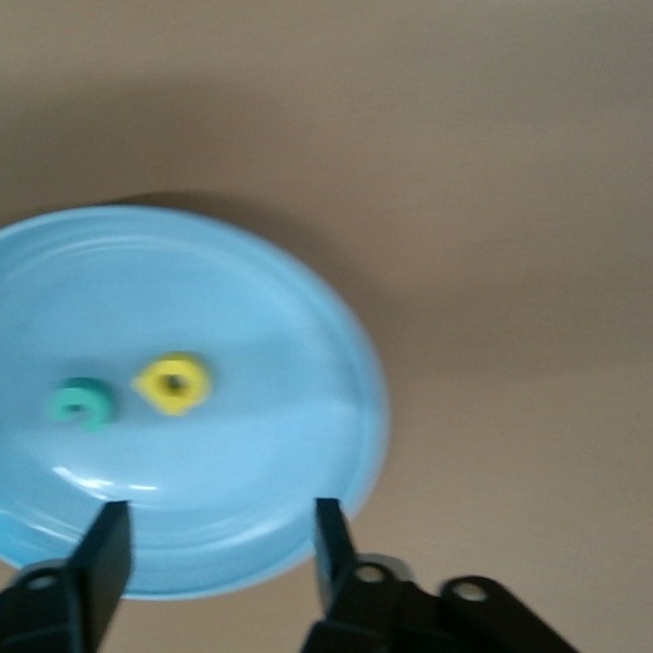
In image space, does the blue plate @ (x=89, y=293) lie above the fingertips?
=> Yes.
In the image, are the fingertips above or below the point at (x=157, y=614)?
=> Above.
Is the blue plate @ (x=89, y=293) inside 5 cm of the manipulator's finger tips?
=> No.
